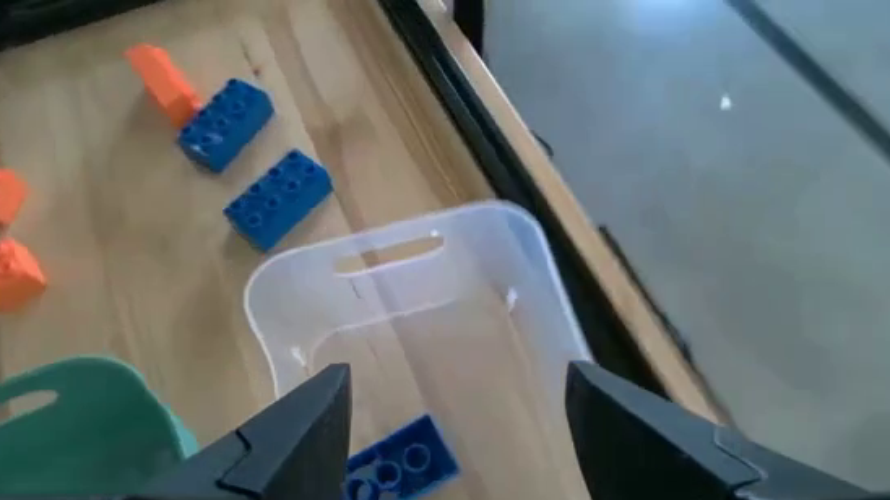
Based on the photo, which is closer to the gripper's fingertips: the blue block at (401, 468) or the small blue studded brick at (226, 124)?
the blue block
Will the fingertips stop short of the orange block at (5, 278) if the gripper is pushed forward 40cm? True or false?
false
To reach the blue block at (401, 468), which way would the orange block at (5, 278) need to slide across the image, right or left?
right
As seen in the frame, should the blue block at (401, 468) be carried up or down to reach the orange block at (5, 278)?
up
